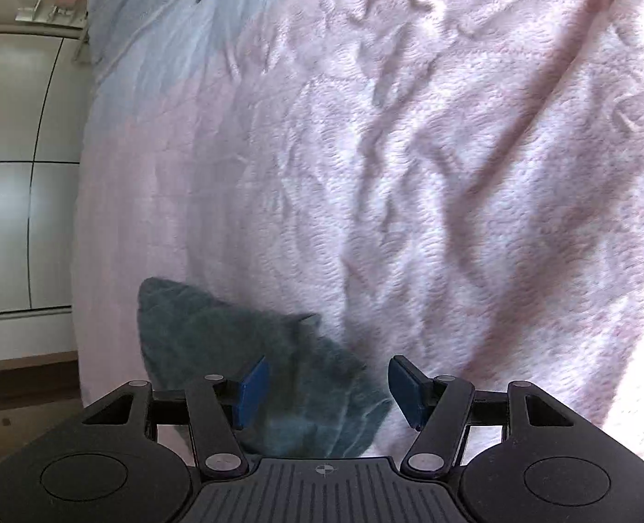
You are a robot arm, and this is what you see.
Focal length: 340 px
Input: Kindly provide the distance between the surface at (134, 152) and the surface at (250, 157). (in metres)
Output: around 0.376 metres
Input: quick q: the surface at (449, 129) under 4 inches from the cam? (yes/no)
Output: no
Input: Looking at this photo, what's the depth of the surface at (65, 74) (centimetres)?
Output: around 140.6 centimetres
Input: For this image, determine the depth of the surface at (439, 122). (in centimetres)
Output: around 19.0 centimetres
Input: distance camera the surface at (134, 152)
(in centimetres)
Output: around 54.5 centimetres
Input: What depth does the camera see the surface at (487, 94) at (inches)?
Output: around 6.6 inches
